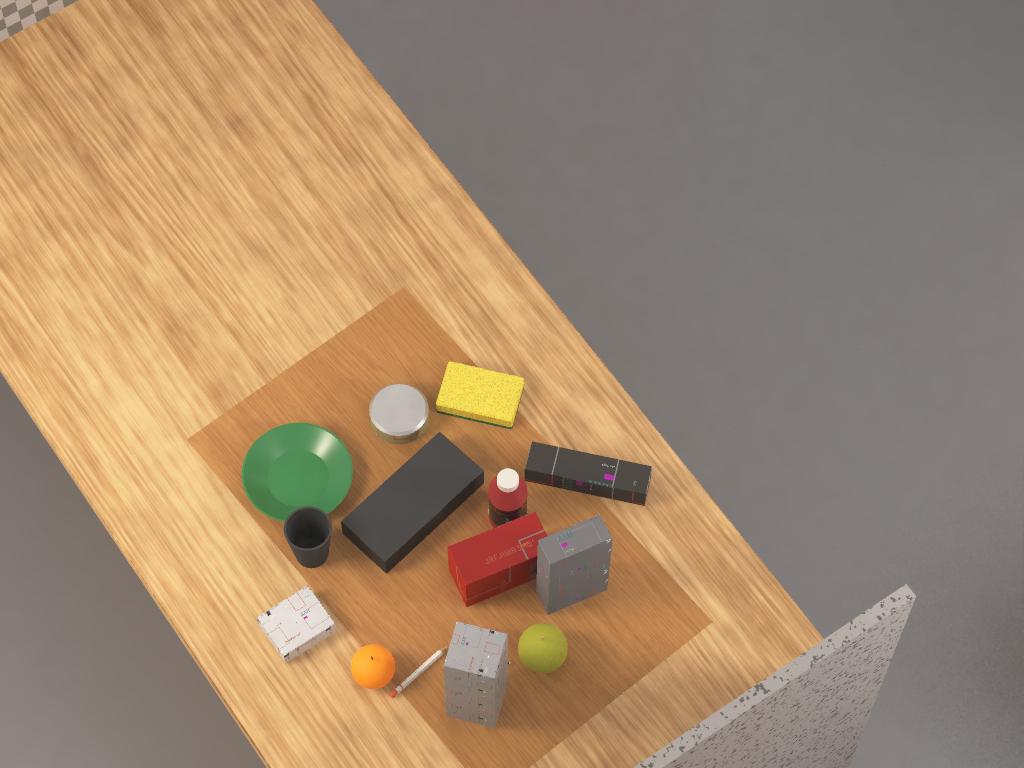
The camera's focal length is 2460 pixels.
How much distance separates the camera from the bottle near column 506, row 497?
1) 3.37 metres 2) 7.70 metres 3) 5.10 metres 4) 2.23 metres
1
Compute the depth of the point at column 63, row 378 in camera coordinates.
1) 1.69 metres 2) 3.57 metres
2
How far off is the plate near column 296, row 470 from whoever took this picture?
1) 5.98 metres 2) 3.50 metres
2
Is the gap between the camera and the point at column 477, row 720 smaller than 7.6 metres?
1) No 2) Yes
2
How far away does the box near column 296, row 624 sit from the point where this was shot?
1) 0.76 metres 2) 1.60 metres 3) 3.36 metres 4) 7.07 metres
3
